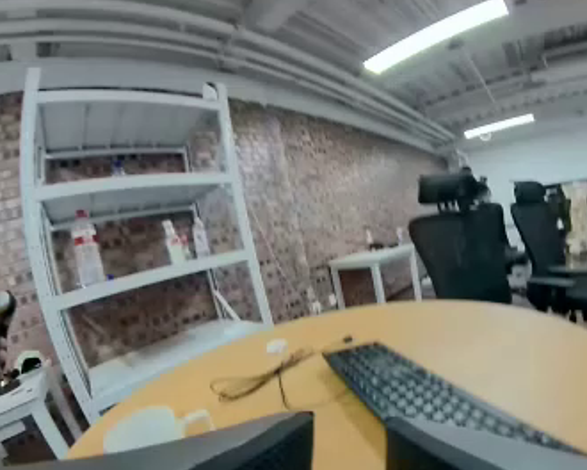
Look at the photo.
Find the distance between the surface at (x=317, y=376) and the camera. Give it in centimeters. Around 44.5 centimeters
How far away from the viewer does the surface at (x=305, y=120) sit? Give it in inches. Around 104.3 inches
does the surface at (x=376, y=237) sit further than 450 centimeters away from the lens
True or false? False
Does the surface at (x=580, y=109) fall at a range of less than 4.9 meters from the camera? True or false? True
